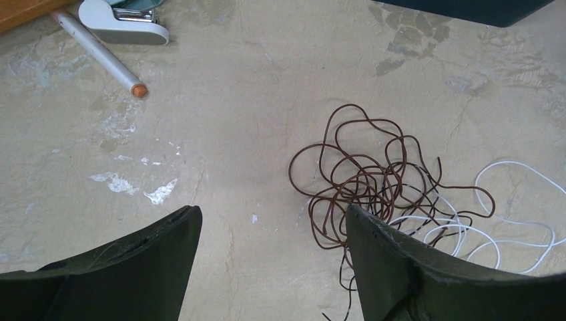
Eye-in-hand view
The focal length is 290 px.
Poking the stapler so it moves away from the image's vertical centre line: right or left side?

Right.

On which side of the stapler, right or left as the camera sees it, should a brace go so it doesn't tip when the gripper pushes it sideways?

Left.

